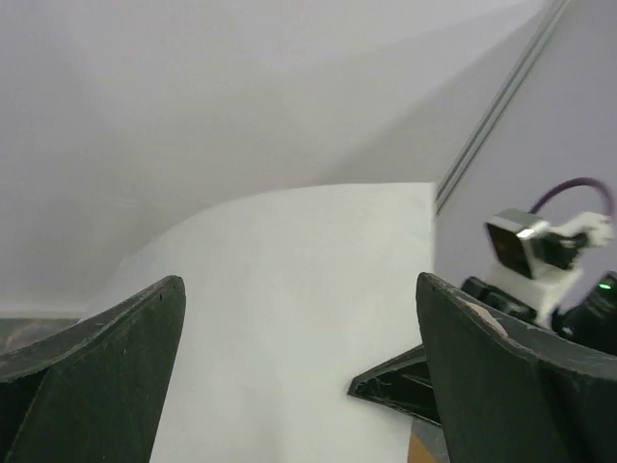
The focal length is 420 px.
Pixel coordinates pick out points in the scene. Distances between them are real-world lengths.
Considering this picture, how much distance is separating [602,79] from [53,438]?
1014 millimetres

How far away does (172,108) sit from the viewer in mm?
654

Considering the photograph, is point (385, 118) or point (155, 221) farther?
point (385, 118)

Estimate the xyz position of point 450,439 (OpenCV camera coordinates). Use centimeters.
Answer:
(3.9, 5.8, 11.5)

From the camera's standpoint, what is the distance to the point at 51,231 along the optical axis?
2.185 feet

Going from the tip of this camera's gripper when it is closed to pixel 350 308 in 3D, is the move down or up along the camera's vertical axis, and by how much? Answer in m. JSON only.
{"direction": "down", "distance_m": 0.035}

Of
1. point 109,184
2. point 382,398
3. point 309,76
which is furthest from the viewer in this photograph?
point 309,76

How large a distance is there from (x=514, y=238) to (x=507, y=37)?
791mm

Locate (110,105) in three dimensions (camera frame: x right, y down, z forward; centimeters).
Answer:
(-29.3, -18.6, 60.9)

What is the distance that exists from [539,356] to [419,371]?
0.707 feet

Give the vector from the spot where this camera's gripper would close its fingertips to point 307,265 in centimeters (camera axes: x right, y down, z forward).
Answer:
(0.2, 0.6, 15.4)

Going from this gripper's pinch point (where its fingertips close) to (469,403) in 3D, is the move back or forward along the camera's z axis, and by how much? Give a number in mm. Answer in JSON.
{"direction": "back", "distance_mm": 47}

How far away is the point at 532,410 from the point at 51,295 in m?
0.820

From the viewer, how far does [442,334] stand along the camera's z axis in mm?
121

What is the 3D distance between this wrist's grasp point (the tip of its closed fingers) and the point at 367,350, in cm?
16.1

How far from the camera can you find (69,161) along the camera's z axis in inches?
24.53

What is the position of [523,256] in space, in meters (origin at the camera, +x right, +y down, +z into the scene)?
(0.146, 0.017, 0.284)

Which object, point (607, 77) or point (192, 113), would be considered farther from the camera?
point (607, 77)

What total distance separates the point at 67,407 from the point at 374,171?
0.889 m

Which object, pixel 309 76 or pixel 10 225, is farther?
pixel 309 76

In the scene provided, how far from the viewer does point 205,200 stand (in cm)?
77.1

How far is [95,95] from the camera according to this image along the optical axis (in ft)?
1.945

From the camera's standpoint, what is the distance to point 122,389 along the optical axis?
3.83 inches

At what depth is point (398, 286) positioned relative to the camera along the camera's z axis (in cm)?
29.5

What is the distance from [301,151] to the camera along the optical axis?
2.656 feet

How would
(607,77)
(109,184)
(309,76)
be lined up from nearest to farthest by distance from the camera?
(109,184) < (309,76) < (607,77)

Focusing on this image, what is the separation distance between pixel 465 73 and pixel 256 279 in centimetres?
78.9
